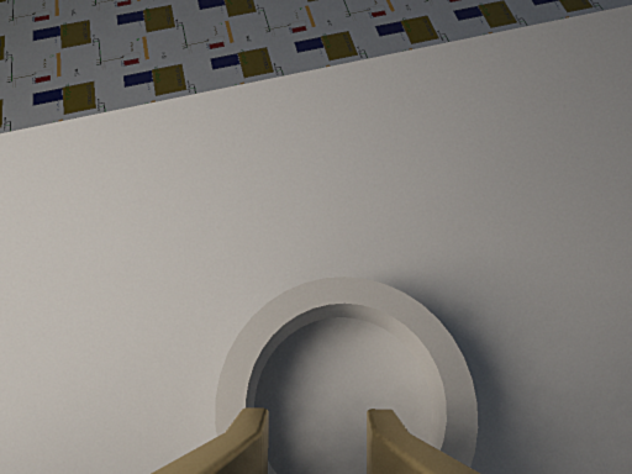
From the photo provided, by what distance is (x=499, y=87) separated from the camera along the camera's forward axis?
0.261m

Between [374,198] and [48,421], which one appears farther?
[374,198]

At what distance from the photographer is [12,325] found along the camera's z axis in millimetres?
206

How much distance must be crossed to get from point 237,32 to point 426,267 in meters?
1.377

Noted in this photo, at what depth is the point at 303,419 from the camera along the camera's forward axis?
0.620 ft

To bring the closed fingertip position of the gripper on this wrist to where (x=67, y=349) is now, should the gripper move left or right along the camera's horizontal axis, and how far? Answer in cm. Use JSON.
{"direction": "left", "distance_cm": 11.3}

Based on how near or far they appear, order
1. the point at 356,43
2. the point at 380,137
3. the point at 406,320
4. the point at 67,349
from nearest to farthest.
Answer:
the point at 406,320 → the point at 67,349 → the point at 380,137 → the point at 356,43

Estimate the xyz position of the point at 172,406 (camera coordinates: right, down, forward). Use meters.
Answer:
(-0.062, 0.073, 0.191)

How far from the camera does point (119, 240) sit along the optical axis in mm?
223

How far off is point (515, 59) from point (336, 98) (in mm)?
112

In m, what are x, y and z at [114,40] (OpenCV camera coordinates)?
(-0.626, -0.610, 1.383)

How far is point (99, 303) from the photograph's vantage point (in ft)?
0.689

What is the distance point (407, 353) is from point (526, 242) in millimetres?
83

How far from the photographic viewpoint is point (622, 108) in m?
0.254

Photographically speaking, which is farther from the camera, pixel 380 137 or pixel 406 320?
pixel 380 137

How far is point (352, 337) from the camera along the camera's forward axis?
20.3 centimetres

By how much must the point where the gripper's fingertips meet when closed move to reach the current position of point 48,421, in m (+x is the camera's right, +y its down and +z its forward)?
(-0.114, 0.010, 0.041)

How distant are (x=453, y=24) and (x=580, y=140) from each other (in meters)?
1.338

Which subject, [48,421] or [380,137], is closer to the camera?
[48,421]

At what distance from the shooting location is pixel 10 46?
1376 millimetres

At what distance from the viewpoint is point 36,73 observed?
1.331 m

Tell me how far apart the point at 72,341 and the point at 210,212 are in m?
0.086

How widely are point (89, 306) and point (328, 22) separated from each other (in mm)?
1397

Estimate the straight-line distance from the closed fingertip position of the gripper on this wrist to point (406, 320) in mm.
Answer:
60

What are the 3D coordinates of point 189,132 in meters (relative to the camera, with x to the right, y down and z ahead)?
(-0.071, -0.058, 0.249)

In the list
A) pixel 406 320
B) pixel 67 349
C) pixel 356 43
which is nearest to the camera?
pixel 406 320
